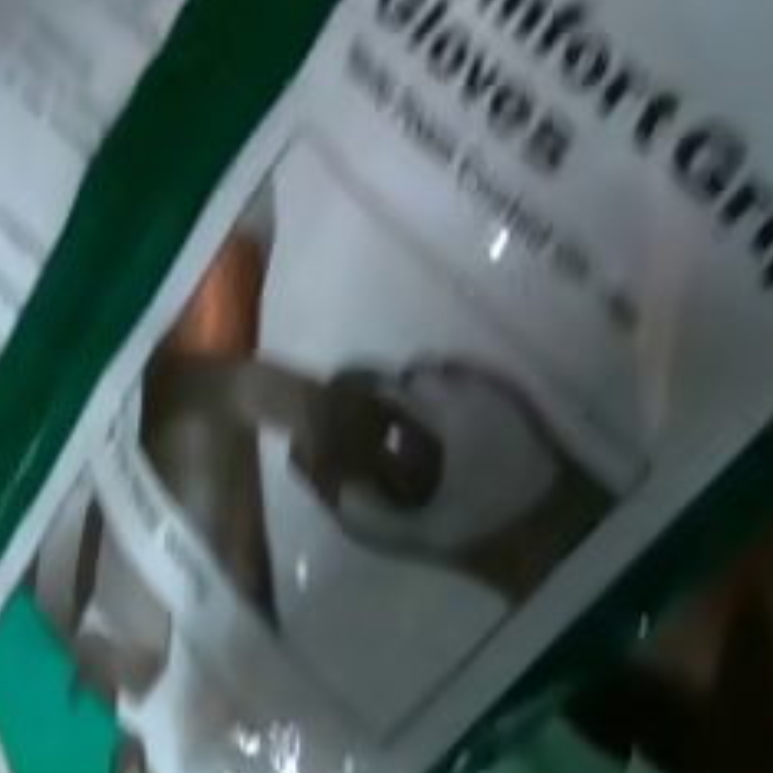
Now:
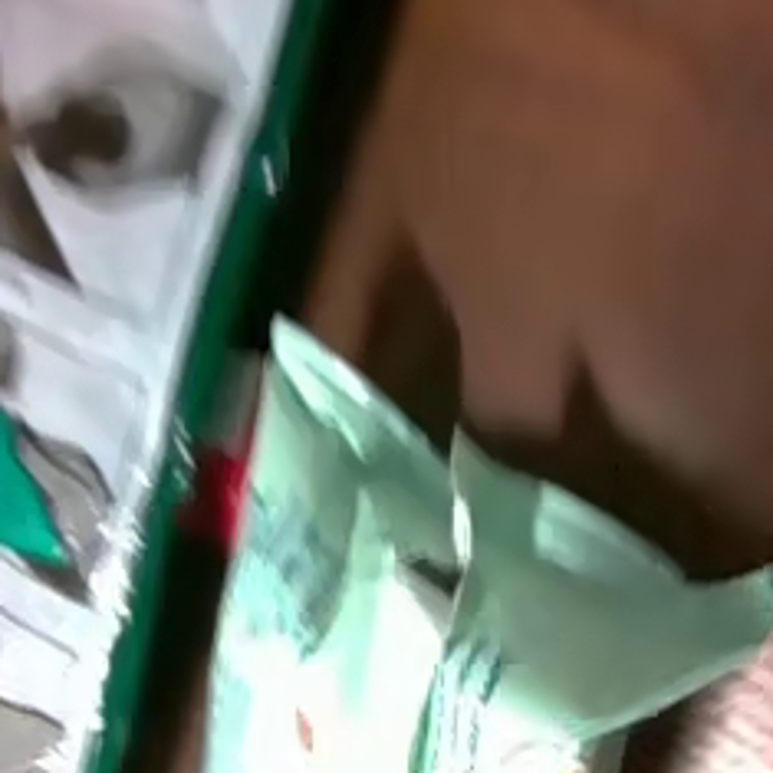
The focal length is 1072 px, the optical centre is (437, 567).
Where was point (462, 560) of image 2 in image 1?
out of view
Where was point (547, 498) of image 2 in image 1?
out of view
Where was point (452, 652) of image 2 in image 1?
out of view
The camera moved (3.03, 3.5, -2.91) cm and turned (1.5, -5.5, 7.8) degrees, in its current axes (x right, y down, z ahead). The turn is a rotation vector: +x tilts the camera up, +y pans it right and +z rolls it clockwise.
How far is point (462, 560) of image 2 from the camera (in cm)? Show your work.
Same point in image 1: out of view, so can't triangulate
Depth ≈ 13.4 cm
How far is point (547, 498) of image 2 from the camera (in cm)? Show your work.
Same point in image 1: out of view, so can't triangulate
Depth ≈ 13.9 cm
